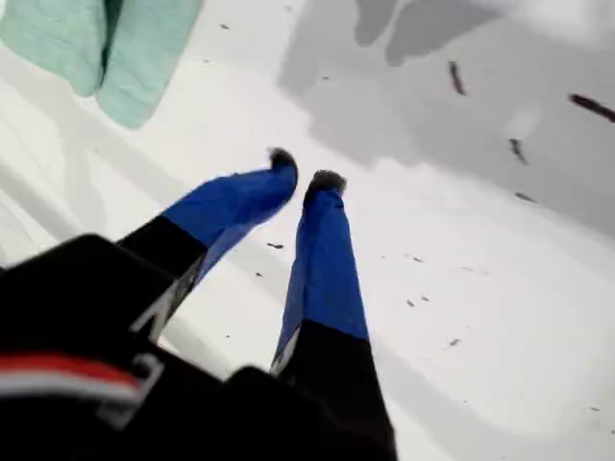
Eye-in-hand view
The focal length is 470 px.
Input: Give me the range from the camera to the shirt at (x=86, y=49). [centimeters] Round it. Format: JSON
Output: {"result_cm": 31}
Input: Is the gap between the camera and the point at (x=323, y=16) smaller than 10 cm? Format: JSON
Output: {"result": false}
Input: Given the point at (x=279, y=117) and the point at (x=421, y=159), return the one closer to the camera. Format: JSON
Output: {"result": "point at (x=421, y=159)"}
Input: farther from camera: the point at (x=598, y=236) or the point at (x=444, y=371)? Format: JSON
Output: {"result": "point at (x=444, y=371)"}
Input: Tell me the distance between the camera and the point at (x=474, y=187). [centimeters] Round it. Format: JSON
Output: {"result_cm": 20}
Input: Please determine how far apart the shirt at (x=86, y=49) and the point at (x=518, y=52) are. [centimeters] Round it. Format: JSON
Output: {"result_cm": 26}
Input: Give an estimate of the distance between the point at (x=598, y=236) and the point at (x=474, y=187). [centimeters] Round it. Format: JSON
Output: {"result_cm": 5}
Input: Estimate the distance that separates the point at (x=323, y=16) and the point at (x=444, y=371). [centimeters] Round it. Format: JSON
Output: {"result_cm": 20}
